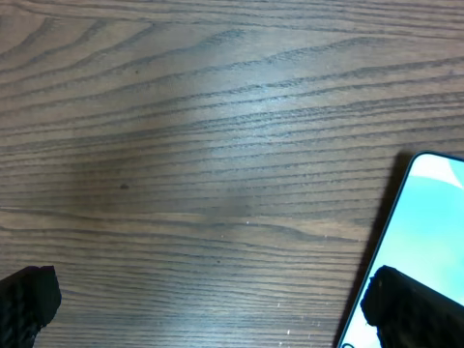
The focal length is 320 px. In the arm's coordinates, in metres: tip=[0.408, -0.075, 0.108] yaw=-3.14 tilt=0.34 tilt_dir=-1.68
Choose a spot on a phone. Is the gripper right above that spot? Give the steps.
Phone: at (443, 243)
Spot straight below the gripper: (191, 206)
Offset right in the picture ≈ 0.174 m
Offset up in the picture ≈ -0.024 m
Picture right, in the arm's axes = (cos(yaw), sin(yaw)) = (cos(-3.14), sin(-3.14)) = (-1.000, -0.002)
Picture up, in the arm's axes = (-sin(yaw), cos(yaw)) = (0.002, -1.000)
Move = offset right * picture right + offset up * picture up = 0.174 * (-1.000, -0.002) + (-0.024) * (0.002, -1.000) = (-0.174, 0.024) m
Goal = tip + move = (0.408, -0.075) + (-0.174, 0.024) = (0.234, -0.051) m
Length of the move = sqrt((-0.174)^2 + 0.024^2) = 0.176 m
Lined up (within 0.02 m)? 0.176 >= 0.02, so no
